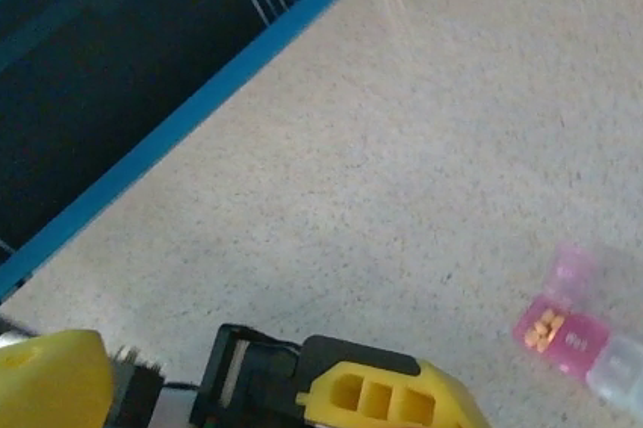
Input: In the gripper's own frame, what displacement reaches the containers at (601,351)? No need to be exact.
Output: 5 in right / 9 in down / 9 in forward
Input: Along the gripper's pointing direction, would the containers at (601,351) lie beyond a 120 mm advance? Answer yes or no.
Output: yes
